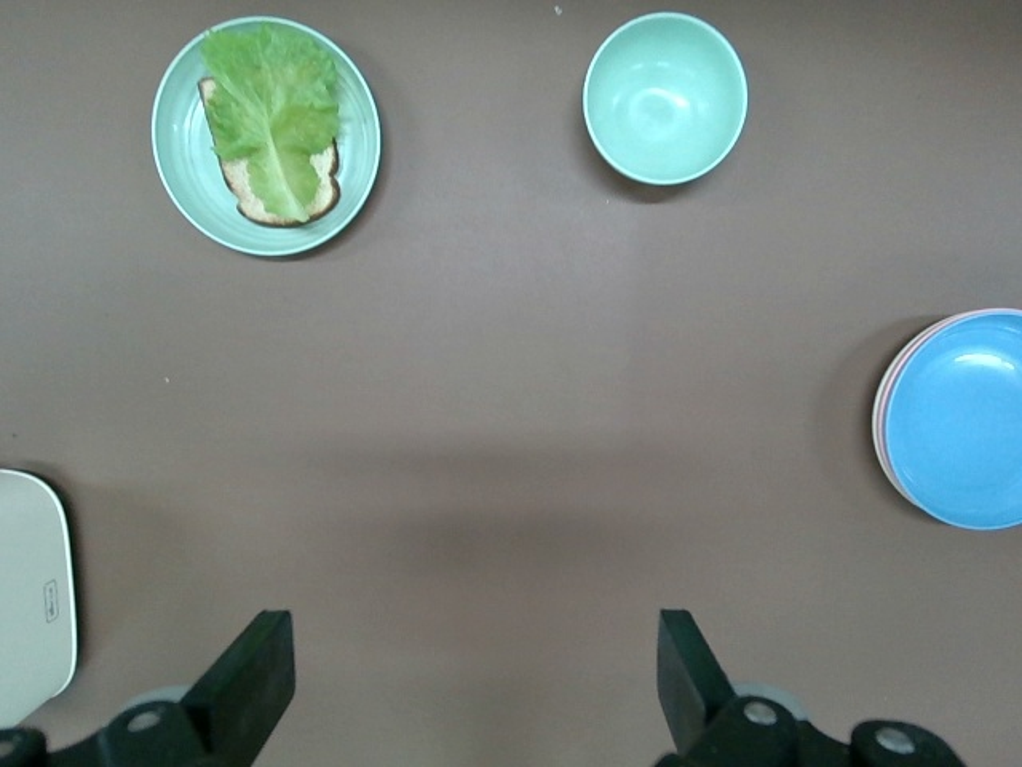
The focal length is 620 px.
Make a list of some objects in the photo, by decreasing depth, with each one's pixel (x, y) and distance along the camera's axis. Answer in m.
- blue plate: [954, 417]; 0.573 m
- green bowl: [186, 162]; 0.548 m
- bread slice: [326, 163]; 0.544 m
- green bowl: [665, 99]; 0.538 m
- green lettuce leaf: [273, 106]; 0.520 m

